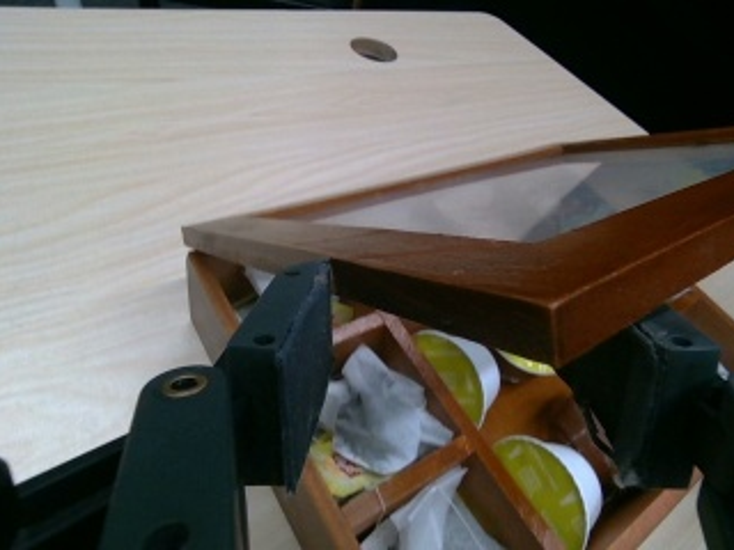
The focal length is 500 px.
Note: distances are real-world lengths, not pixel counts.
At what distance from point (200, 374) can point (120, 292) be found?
215 millimetres

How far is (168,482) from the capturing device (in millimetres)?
55

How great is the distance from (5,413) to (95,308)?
0.191ft

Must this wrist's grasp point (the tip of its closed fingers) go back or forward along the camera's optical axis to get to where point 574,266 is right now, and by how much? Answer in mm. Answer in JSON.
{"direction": "back", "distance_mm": 35}

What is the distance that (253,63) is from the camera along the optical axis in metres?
0.44

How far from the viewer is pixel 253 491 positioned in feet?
0.70

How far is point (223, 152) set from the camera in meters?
0.35

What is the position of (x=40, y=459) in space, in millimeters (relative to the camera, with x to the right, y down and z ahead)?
(-128, 73, 207)

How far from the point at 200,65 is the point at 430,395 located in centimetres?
34.5

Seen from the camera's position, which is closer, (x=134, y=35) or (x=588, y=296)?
(x=588, y=296)

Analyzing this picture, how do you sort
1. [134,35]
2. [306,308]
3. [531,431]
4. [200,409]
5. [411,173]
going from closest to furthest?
[200,409], [306,308], [531,431], [411,173], [134,35]

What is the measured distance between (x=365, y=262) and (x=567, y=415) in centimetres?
19.8

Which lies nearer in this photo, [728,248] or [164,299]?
[728,248]

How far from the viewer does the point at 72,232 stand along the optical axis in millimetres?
280

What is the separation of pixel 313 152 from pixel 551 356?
329 millimetres

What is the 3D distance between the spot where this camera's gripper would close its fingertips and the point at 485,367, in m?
0.12

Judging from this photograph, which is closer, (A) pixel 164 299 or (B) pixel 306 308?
(B) pixel 306 308

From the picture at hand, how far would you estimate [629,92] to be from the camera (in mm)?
737

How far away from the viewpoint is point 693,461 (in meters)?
0.07

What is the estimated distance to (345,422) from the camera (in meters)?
0.20

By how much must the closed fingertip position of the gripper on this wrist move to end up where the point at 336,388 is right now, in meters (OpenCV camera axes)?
(-0.031, 0.039, 0.092)

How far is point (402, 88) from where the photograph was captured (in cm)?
47.1

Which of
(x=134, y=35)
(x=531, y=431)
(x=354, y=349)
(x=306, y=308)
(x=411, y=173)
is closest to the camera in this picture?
(x=306, y=308)

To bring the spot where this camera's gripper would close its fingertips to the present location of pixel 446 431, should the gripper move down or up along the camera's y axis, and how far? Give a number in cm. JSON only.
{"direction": "down", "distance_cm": 5.5}

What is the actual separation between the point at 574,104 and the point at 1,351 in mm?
551

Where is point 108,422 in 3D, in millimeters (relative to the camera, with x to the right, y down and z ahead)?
(-109, 63, 221)

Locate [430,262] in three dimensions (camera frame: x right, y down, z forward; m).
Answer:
(0.012, -0.002, 0.093)
